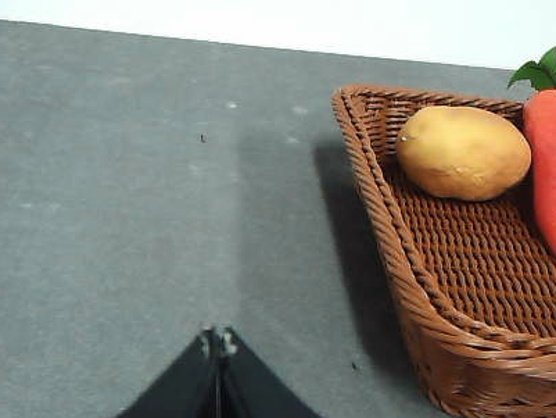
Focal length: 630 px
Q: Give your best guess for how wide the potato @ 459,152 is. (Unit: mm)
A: Roughly 86 mm.
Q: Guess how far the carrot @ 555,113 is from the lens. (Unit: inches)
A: Roughly 17.0 in.
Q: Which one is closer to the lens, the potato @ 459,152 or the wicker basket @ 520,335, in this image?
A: The wicker basket.
